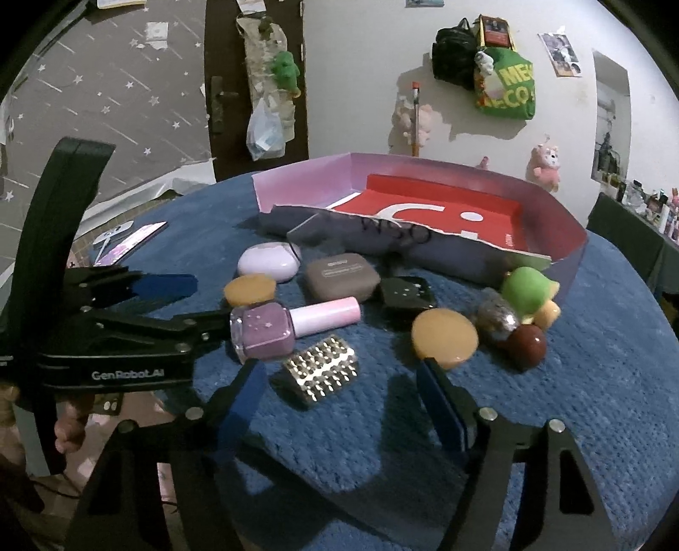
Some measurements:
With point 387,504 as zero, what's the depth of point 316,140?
1362mm
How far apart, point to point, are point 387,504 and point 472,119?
1534mm
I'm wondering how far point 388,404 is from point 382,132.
1524mm
